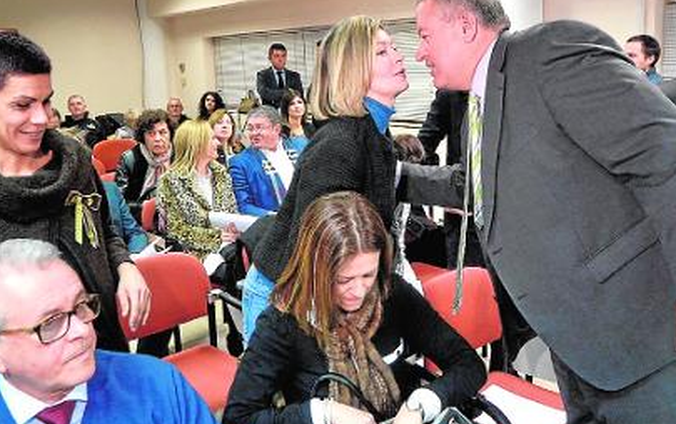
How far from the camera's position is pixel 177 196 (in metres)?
3.98

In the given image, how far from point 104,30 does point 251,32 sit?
9.71ft

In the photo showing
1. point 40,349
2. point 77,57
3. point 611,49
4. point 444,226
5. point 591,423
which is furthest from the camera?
point 77,57

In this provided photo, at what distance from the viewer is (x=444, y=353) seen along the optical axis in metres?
1.76

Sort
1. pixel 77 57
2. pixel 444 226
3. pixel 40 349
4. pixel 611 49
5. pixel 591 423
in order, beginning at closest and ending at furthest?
pixel 40 349 → pixel 611 49 → pixel 591 423 → pixel 444 226 → pixel 77 57

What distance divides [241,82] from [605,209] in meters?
9.66

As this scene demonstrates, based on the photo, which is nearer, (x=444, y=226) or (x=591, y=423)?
(x=591, y=423)

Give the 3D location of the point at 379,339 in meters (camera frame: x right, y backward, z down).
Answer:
(0.11, -1.71, 0.33)

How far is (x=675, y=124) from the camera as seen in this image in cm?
125

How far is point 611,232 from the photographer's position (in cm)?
134

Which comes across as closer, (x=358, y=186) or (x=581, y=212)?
(x=581, y=212)

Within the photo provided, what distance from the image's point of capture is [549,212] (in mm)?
1370

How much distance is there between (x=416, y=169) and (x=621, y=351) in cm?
87

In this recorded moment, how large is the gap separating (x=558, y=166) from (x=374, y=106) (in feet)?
2.04

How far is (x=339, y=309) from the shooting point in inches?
65.0

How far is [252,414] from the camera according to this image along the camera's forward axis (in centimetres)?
155

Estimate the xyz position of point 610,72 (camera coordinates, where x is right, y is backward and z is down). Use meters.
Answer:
(0.53, -1.29, -0.27)

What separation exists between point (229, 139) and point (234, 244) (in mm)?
2765

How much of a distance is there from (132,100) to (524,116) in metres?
11.2

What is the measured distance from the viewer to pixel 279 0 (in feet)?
29.8

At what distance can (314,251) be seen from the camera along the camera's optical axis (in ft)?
5.35

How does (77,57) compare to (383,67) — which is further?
(77,57)

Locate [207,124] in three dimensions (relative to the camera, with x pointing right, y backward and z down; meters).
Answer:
(-0.81, -4.23, -0.55)
